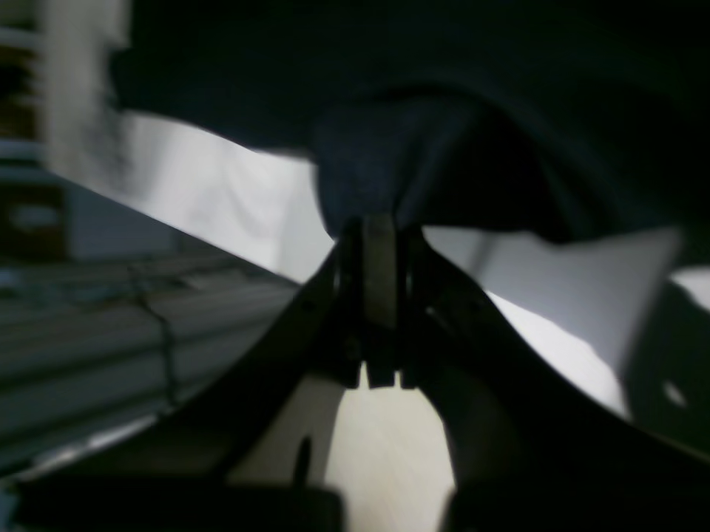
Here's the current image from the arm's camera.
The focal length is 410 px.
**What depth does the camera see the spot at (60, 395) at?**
26.1cm or so.

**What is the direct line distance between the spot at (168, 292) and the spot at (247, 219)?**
My estimate is 10.3cm.

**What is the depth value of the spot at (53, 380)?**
It's about 25.9cm away.

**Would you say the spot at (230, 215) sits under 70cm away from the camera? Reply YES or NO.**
YES

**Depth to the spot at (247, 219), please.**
39.6cm or so.

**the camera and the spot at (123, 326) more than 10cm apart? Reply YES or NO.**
YES

